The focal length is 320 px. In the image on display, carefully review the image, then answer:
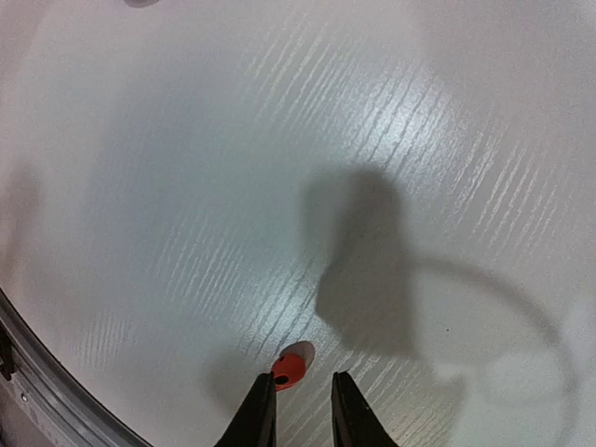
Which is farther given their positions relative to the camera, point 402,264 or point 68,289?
point 68,289

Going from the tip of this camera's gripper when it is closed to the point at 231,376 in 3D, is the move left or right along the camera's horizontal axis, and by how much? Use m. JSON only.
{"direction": "left", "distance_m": 0.034}

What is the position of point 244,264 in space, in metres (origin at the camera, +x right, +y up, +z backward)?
(-0.022, -0.017, -0.128)

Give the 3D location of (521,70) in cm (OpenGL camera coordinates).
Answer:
(8.5, 5.8, -9.2)

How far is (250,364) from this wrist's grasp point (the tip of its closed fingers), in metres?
0.050

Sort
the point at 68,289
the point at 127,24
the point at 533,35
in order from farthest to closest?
the point at 68,289 > the point at 127,24 > the point at 533,35

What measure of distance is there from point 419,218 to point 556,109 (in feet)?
0.241

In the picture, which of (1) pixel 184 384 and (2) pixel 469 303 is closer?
(2) pixel 469 303

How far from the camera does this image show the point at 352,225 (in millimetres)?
116

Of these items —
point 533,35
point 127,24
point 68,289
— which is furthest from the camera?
point 68,289

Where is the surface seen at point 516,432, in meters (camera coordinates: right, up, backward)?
(0.109, -0.106, -0.110)

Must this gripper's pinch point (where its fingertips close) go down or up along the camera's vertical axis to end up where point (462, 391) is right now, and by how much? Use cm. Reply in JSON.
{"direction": "down", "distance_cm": 2.1}

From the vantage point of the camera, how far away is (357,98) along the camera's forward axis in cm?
10.9

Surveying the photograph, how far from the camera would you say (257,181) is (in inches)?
4.81

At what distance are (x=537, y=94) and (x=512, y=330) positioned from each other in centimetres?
9.5

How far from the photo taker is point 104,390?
6.68 inches

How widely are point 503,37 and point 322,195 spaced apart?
0.097m

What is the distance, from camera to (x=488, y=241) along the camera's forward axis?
0.104 metres

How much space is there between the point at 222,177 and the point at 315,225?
0.042 m

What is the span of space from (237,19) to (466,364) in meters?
0.175

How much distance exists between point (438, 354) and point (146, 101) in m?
0.170

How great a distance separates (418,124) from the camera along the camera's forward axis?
0.105 metres

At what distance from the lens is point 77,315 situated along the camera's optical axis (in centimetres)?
16.3

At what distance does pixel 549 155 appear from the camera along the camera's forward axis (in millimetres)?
94

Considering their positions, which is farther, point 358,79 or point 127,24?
point 127,24

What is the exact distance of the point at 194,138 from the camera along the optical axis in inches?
4.97

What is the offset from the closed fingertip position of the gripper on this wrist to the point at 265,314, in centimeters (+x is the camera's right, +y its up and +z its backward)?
(-1.5, 1.4, -3.6)
